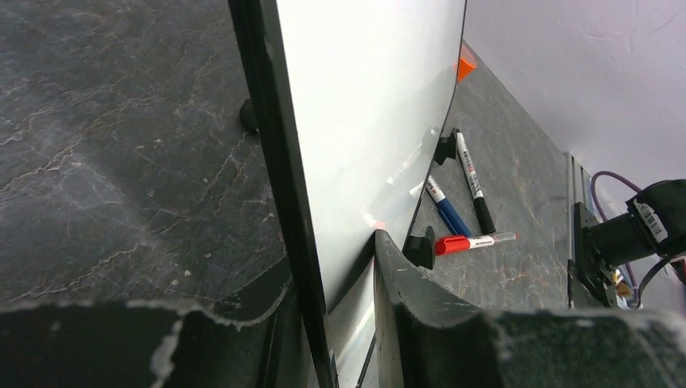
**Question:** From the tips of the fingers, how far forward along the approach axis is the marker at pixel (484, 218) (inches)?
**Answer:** 5.1 in

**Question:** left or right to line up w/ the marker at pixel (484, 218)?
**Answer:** right

